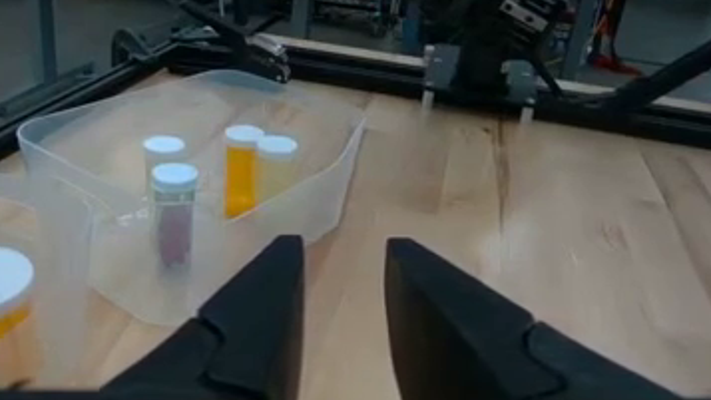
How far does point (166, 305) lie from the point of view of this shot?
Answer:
36 centimetres
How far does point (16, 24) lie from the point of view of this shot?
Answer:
361 centimetres
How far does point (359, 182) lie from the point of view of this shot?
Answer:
53 centimetres
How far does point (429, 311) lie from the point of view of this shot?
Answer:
8 centimetres
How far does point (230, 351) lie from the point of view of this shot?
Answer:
7 centimetres
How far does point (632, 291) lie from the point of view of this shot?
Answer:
44 centimetres
